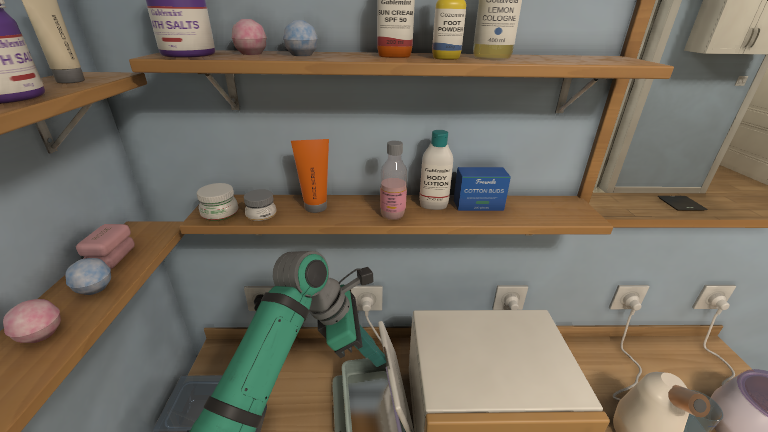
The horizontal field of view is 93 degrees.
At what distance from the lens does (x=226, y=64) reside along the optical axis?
0.573 m

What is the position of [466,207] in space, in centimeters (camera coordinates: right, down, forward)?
(17.5, -1.8, 78.1)

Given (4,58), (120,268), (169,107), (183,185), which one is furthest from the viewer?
(183,185)

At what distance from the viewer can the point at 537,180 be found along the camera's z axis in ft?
2.748

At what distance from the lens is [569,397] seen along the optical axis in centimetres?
67.4

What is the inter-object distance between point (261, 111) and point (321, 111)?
4.78 inches

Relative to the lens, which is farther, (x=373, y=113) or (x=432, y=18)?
(x=373, y=113)

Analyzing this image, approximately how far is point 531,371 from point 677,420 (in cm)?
31.4

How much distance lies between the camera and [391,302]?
101.1 cm

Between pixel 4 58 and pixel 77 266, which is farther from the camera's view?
pixel 77 266

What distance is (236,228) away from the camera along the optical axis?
72.0 cm

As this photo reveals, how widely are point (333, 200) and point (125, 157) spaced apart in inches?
17.65

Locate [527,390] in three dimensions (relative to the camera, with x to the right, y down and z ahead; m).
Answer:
(0.267, 0.324, 0.685)

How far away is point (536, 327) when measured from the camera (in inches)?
32.30

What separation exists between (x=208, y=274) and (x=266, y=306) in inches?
18.76

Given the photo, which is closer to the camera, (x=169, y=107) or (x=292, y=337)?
(x=292, y=337)

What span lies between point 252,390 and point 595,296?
3.015ft

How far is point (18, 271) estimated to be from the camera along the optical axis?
0.549 meters

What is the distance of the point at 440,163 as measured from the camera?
73.2cm

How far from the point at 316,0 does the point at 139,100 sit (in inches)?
15.91

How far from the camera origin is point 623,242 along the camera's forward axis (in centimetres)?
92.8

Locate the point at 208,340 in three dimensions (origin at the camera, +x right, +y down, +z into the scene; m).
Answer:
(-0.501, 0.355, 1.051)

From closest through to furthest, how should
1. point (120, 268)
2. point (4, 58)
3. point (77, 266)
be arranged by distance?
point (4, 58) → point (77, 266) → point (120, 268)
